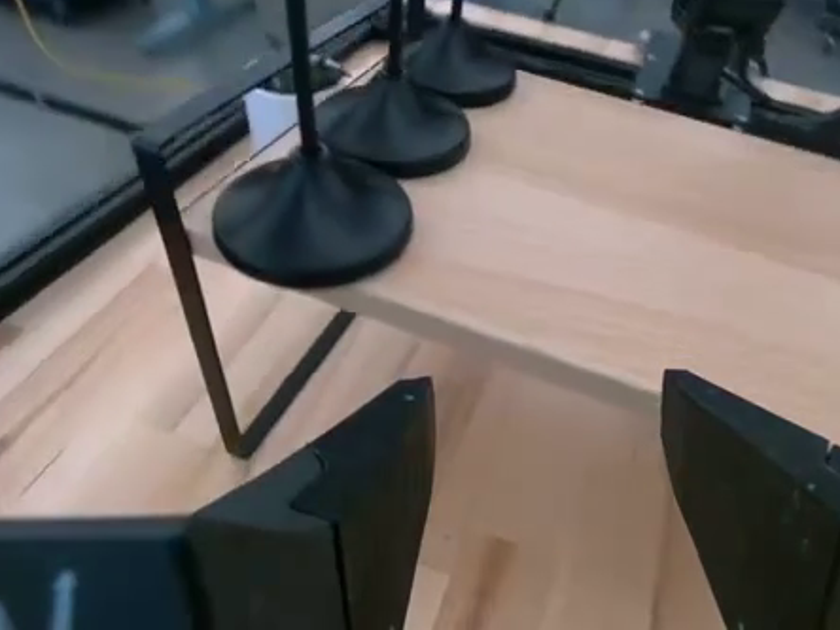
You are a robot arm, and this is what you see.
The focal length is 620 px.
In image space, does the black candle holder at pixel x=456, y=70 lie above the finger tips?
yes
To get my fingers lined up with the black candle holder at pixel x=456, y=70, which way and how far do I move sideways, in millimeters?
left: 31 millimeters
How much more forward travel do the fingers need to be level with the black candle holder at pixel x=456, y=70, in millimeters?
221 millimeters
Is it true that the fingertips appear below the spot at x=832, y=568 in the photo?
no
